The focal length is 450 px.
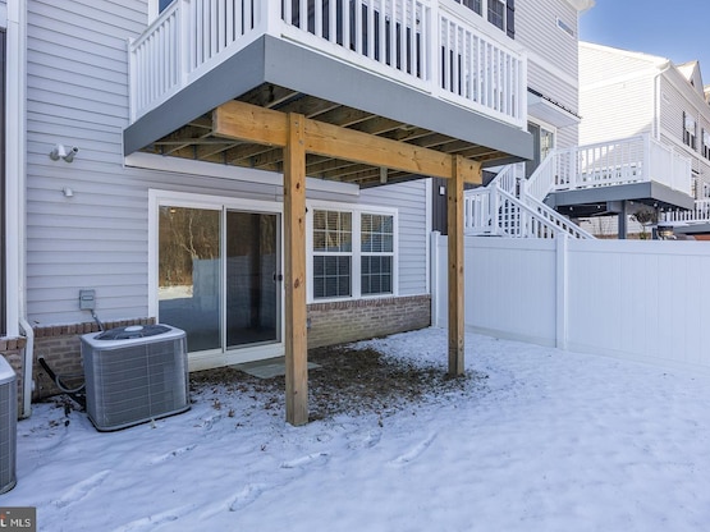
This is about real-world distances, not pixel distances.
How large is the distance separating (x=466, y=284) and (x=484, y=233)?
1.19 meters

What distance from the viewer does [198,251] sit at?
541 cm

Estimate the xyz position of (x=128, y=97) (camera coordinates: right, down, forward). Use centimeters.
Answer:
(-244, -181, 488)

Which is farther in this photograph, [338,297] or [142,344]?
[338,297]

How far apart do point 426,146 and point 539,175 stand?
614 centimetres

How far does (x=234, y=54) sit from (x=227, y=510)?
2.96 m

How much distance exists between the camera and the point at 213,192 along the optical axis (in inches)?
216

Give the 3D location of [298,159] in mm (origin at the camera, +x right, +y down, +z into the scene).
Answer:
(-471, -893, 3787)

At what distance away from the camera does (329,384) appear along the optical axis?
5.05 metres

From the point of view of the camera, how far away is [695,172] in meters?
19.6

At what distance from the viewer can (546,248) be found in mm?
6881

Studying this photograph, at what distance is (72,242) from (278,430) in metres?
2.81

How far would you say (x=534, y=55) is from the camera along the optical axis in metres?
10.7

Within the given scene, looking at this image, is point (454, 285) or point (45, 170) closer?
point (45, 170)

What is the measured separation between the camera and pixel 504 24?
9.96 metres

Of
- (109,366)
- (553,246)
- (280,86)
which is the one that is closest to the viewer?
(280,86)

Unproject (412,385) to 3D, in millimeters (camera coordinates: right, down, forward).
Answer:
(638, 1325, 5030)

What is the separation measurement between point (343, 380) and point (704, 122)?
81.6ft

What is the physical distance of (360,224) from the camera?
7.30 m

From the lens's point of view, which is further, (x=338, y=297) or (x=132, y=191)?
(x=338, y=297)

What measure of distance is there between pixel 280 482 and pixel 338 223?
458 centimetres

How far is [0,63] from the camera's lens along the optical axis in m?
3.81

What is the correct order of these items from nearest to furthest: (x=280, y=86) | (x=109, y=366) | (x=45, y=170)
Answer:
(x=280, y=86), (x=109, y=366), (x=45, y=170)
